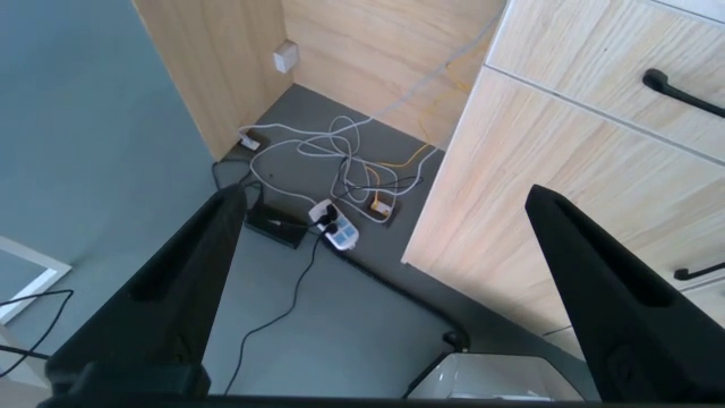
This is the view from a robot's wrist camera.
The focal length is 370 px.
1. Is the spot at pixel (224, 39) more distant from the camera than 2 m?
Nope
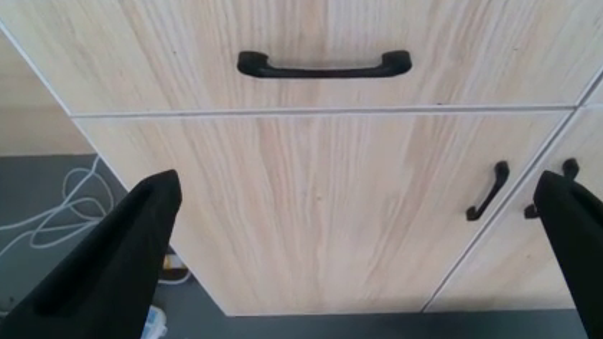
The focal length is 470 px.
2. Is the spot at pixel (412, 193) more distant from the camera than 1 m?
Nope
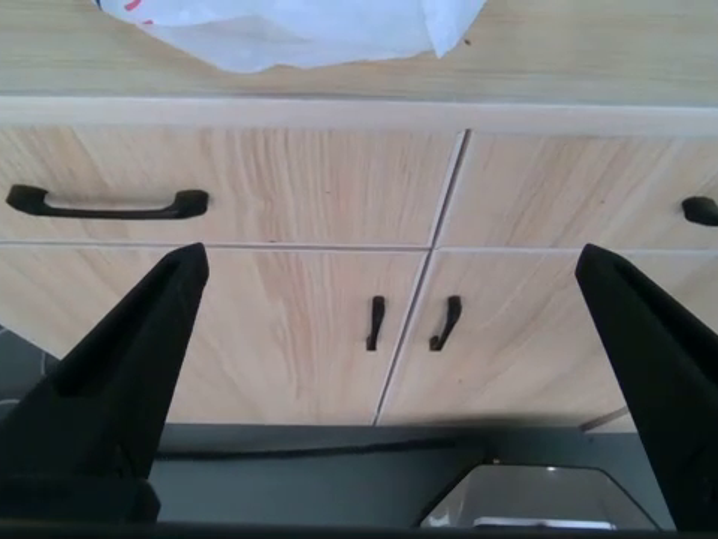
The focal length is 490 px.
3. Is the spot at pixel (439, 270) more distant from the camera than 0.64 m?
Nope
